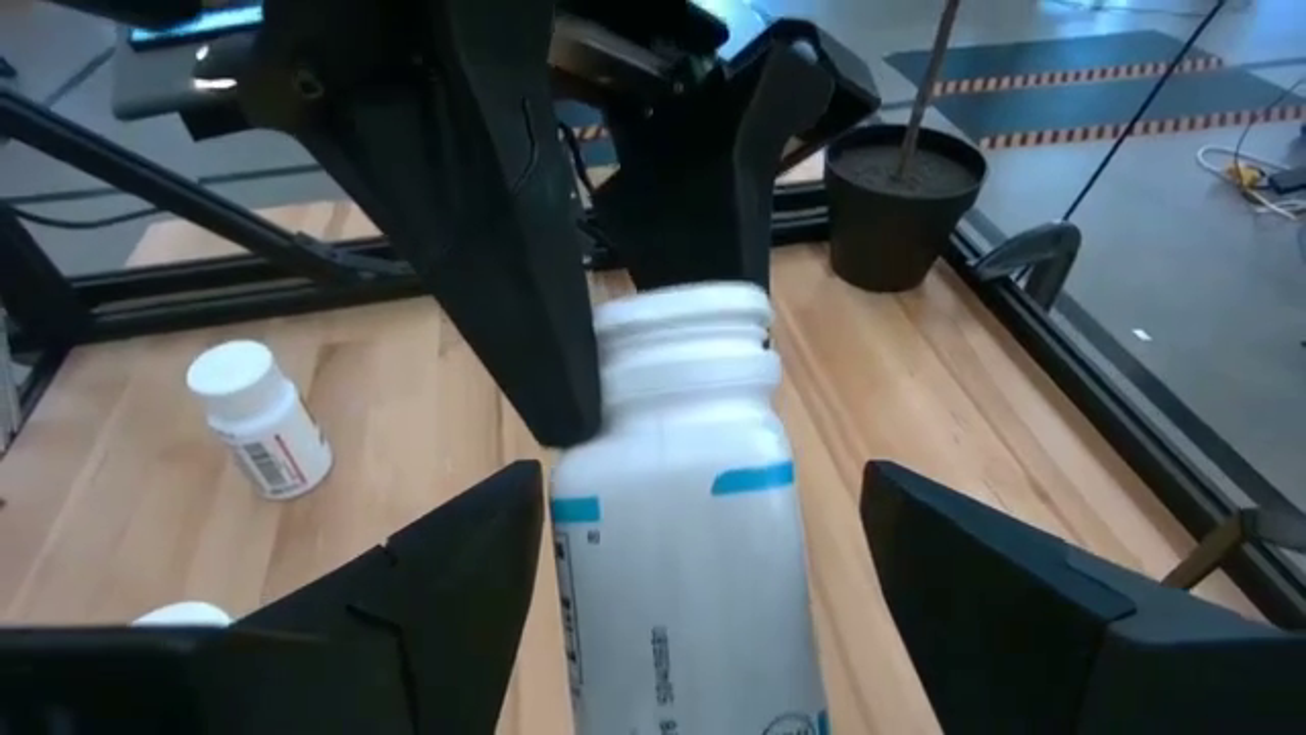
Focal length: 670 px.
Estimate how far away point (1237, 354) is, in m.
1.664
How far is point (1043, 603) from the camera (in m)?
0.066
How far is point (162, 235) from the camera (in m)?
0.615
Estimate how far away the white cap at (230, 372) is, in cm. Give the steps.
True size ≈ 4.5 cm
Opposite edges: (216, 345), (254, 415)
Size in pixels = √((254 − 216)² + (415 − 345)²) = 80 px
Depth = focal length × true size ÷ size in pixels = 670 × 4.5 ÷ 80 = 37.7 cm
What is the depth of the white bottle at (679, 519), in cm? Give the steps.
True size ≈ 3.7 cm
Opposite edges: (553, 535), (798, 504)
Size in pixels = √((798 − 553)² + (535 − 504)²) = 247 px
Depth = focal length × true size ÷ size in pixels = 670 × 3.7 ÷ 247 = 10.0 cm
